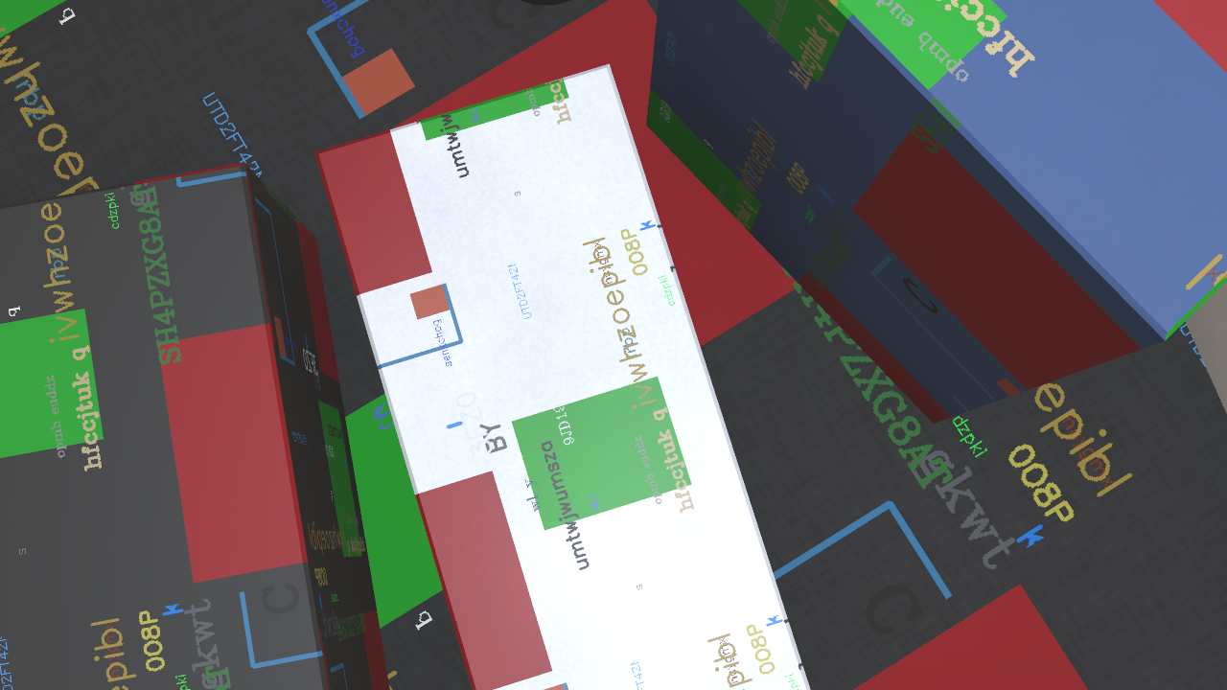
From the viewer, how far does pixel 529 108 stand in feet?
0.98

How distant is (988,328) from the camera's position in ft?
0.90

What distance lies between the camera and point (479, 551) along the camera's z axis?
0.940 feet

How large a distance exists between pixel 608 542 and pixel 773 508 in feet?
0.28

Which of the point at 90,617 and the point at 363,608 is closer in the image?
the point at 90,617

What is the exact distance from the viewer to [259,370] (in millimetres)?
292

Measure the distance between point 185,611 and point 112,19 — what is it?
0.546 feet

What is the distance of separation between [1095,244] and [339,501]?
0.18 meters

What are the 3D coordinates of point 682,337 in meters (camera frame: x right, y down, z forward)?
(0.013, -0.001, 0.292)

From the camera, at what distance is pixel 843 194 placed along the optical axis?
285 mm

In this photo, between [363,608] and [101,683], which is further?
[363,608]

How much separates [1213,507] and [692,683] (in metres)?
0.15

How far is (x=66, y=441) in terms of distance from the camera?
0.29 metres

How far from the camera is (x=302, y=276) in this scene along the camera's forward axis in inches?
13.42

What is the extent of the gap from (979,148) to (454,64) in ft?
0.62

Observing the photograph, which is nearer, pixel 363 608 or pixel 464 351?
pixel 464 351

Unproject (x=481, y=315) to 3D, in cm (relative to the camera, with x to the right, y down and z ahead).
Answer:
(-2.5, -0.6, 29.2)

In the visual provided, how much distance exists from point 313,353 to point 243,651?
3.02 inches

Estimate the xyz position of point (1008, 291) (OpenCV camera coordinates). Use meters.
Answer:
(0.065, -0.009, 0.251)

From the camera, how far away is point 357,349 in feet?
1.21

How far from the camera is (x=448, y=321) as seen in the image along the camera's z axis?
0.29 metres
